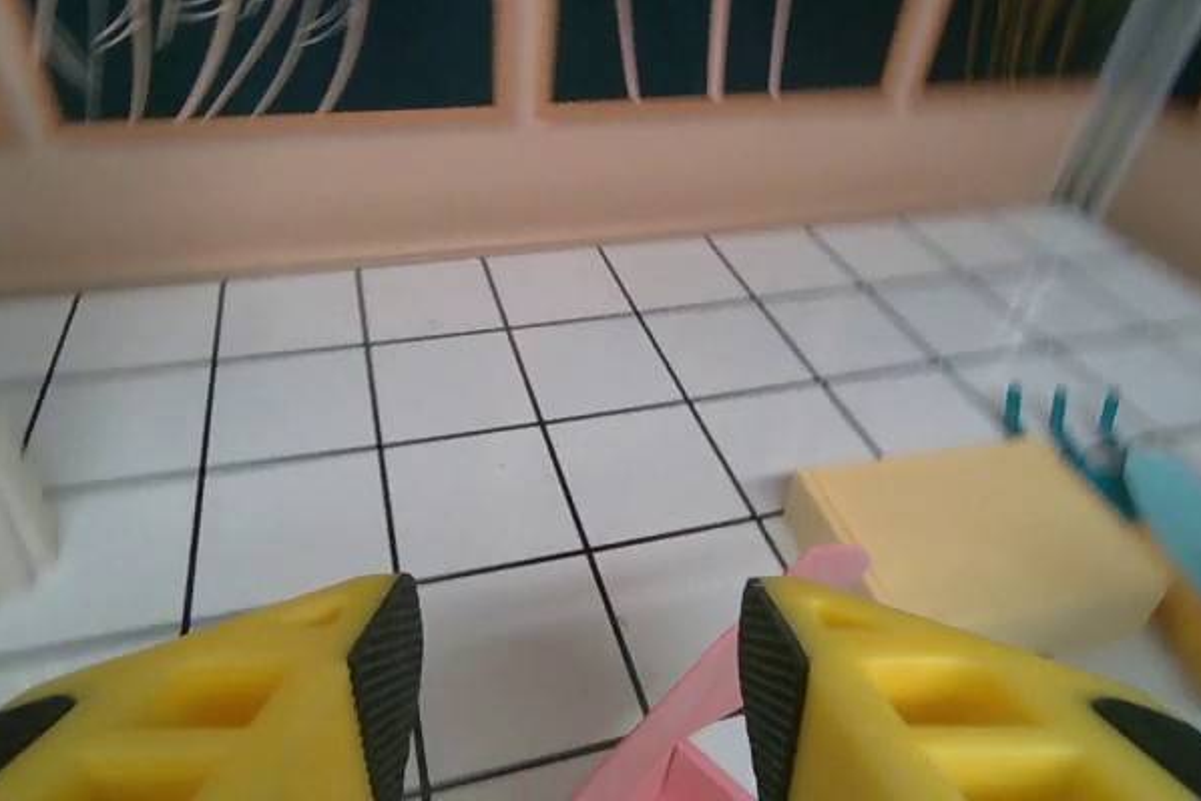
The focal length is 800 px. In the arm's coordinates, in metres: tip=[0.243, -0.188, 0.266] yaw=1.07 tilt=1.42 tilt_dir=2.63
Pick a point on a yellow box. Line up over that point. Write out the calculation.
Yellow box: pixel (985, 541)
Where the gripper would land: below the image
Gap right in the image ≈ 0.225 m
Gap up in the image ≈ 0.202 m
Image right, in the arm's axes = (cos(yaw), sin(yaw)) = (cos(1.07), sin(1.07)) = (0.480, 0.877)
Image up, in the arm's axes = (-sin(yaw), cos(yaw)) = (-0.877, 0.480)
Move = gap right × image right + gap up × image up = 0.225 × (0.480, 0.877) + 0.202 × (-0.877, 0.480) = (-0.069, 0.294) m
New position = tip + move = (0.243, -0.188) + (-0.069, 0.294) = (0.174, 0.106) m
Distance to move = √((-0.069)² + 0.294²) = 0.302 m
Lined up before the move (within 0.02 m)? 0.302 ≥ 0.02, so no
